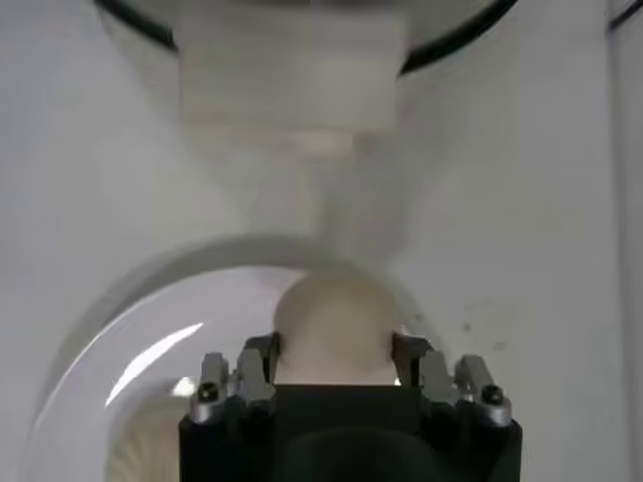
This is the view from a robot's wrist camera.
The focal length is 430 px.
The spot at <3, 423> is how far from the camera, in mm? 334 millimetres
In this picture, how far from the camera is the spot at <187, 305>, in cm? 33.8 centimetres
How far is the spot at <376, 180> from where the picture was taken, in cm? 39.5 centimetres
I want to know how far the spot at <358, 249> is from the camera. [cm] 38.8 centimetres
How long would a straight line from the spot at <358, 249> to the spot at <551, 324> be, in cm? 20.4 centimetres
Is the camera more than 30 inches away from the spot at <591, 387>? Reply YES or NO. NO
